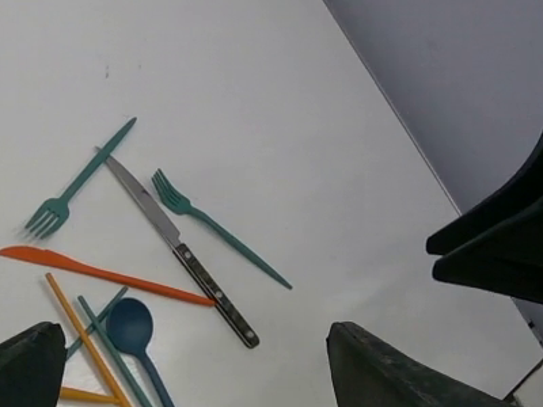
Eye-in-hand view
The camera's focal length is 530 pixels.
1. Suppose the orange knife located at (x=26, y=253) is pushed on its left side, camera view. Does it slide toward the thin dark grey knife located at (x=155, y=215)?
yes
2. Because of the thin dark grey knife located at (x=155, y=215), which side of the frame is the risky lane, left or right?
left
3. If you covered the right half of this photo with your hand, would most of the orange knife located at (x=26, y=253) still be visible?
yes
